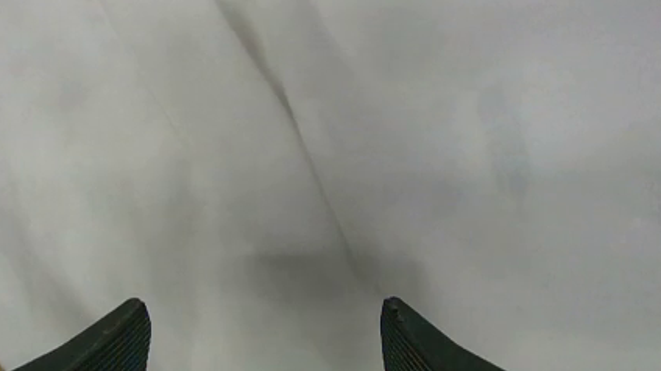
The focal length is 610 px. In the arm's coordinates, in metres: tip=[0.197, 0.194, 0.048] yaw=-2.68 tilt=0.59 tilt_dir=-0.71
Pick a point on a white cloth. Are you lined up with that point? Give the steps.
White cloth: at (256, 97)
Where the gripper would land: (297, 260)
Error right in the picture ~ -0.011 m
Error up in the picture ~ 0.048 m
Picture right, in the arm's axes = (cos(yaw), sin(yaw)) = (cos(-2.68), sin(-2.68)) = (-0.895, -0.445)
Picture up, in the arm's axes = (-sin(yaw), cos(yaw)) = (0.445, -0.895)
Move = error right * picture right + error up * picture up = -0.011 * (-0.895, -0.445) + 0.048 * (0.445, -0.895) = (0.031, -0.038) m
New position = tip + move = (0.197, 0.194) + (0.031, -0.038) = (0.228, 0.156) m
Length of the move = sqrt(0.031**2 + (-0.038)**2) = 0.049 m
Lined up (within 0.02 m)? 0.049 >= 0.02, so no
